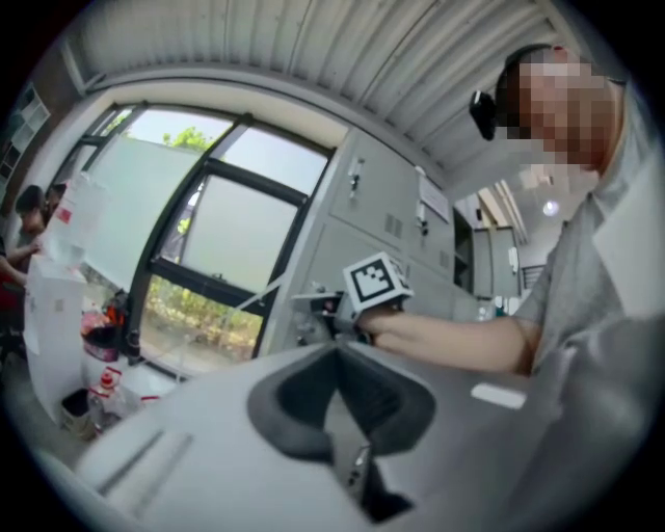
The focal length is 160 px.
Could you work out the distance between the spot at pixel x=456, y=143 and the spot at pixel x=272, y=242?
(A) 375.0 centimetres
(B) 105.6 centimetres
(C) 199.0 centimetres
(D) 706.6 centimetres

C

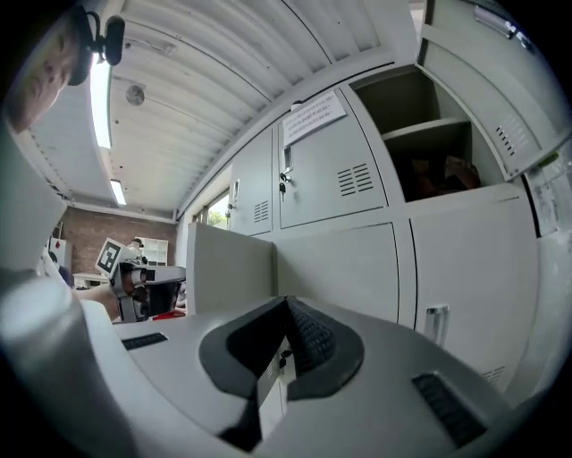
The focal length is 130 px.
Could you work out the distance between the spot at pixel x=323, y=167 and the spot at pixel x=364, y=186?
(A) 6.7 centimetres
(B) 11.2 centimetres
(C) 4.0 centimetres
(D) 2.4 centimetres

B

